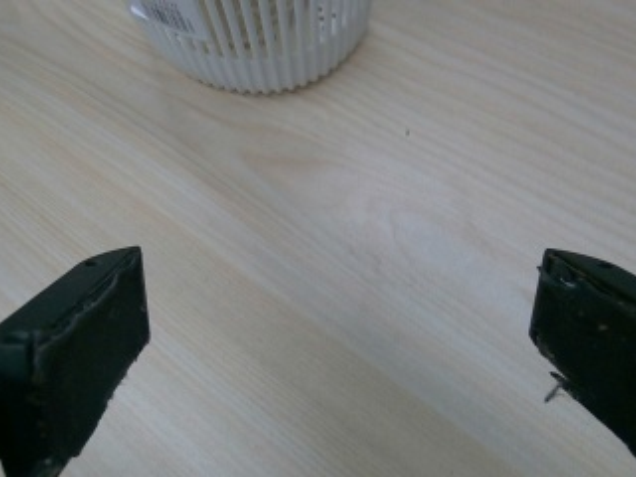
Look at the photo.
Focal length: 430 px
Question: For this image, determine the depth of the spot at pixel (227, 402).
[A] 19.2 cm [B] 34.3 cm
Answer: A

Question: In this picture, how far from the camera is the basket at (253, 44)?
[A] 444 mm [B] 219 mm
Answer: B

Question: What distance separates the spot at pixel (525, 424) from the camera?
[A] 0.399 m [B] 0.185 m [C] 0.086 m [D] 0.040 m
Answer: B

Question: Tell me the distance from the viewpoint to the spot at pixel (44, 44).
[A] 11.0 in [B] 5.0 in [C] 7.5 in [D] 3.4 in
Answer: A

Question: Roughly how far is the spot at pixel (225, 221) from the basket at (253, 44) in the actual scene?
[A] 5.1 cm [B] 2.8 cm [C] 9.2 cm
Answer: C

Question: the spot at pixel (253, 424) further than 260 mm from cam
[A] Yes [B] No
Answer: B

